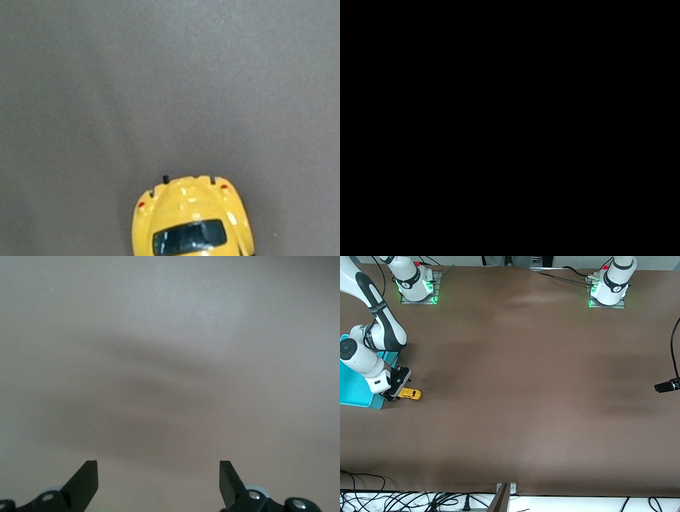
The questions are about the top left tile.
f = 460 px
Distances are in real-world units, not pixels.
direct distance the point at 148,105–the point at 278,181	6.1 cm
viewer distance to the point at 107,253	18.9 cm
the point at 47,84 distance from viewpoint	19.7 cm
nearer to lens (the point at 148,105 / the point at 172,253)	the point at 172,253
